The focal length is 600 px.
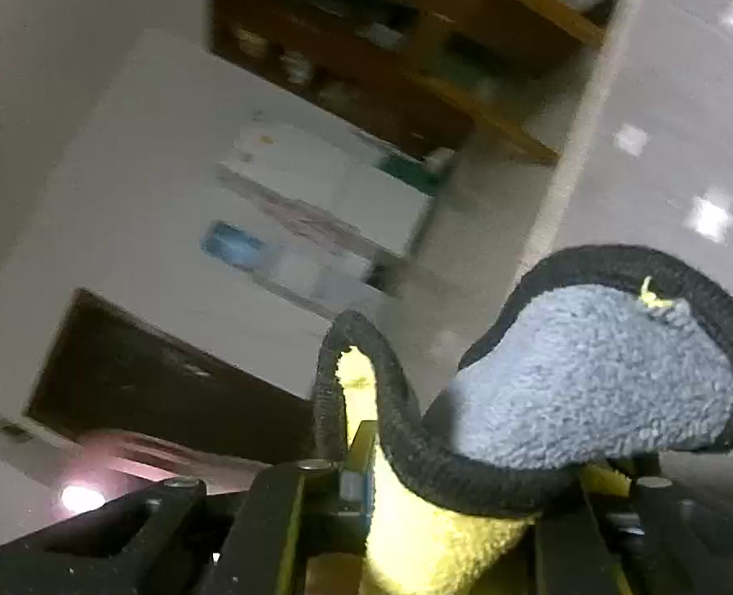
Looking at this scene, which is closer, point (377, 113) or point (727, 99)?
point (727, 99)

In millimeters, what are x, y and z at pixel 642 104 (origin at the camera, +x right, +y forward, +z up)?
(191, 380, 136)

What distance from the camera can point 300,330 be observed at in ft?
16.24

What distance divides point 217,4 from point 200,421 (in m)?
3.32

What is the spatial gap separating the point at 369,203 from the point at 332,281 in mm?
735

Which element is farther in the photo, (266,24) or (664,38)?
(266,24)

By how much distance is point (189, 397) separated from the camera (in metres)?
4.84

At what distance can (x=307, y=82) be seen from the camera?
15.725 ft

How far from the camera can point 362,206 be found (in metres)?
4.63

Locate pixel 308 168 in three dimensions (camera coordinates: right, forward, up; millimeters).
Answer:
(-451, 4592, 984)

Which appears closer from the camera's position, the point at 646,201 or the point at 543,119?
the point at 646,201

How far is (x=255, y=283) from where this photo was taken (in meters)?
4.88

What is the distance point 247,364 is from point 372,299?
115.0 centimetres

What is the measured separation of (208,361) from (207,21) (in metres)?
2.71

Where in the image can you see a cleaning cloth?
[597, 390]

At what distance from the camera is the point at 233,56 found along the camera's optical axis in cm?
483.3

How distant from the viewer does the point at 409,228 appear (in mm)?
4666

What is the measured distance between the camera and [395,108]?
4.60m
